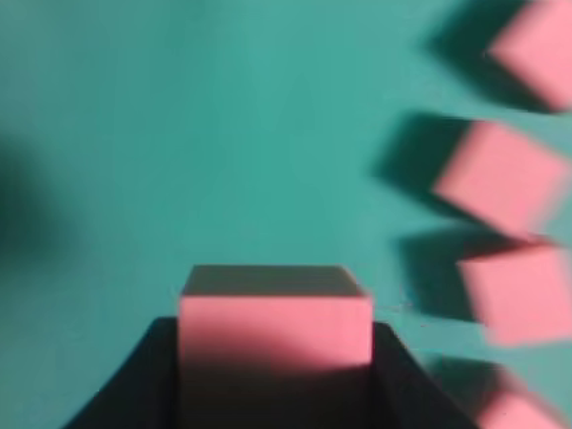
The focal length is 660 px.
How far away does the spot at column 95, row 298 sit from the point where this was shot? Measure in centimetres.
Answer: It's 28.6 centimetres away.
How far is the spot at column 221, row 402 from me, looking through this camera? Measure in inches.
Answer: It's roughly 4.1 inches from the lens.
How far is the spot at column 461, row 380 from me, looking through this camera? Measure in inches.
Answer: Somewhere near 10.2 inches.
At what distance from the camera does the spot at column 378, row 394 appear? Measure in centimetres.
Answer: Around 10.1 centimetres.
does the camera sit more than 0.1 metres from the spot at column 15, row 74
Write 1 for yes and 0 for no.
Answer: 1
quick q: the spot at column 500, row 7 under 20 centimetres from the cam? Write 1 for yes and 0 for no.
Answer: 0
